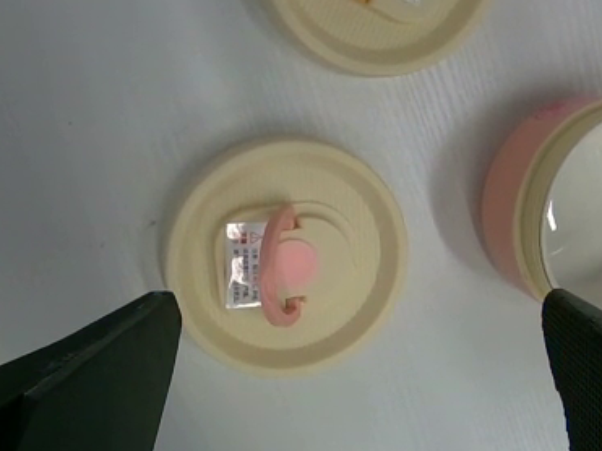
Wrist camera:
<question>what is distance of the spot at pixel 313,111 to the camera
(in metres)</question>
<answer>Depth: 0.298 metres.</answer>
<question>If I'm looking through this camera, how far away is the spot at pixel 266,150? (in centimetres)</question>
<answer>The spot at pixel 266,150 sits about 28.4 centimetres away.</answer>
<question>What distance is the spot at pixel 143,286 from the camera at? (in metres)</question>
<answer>It's roughly 0.299 metres from the lens.</answer>
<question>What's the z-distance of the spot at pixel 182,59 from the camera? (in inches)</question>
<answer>11.0 inches.</answer>
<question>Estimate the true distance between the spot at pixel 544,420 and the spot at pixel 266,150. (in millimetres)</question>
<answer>About 243 millimetres, straight-line.</answer>
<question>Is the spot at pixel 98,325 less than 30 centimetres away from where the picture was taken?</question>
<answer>yes</answer>
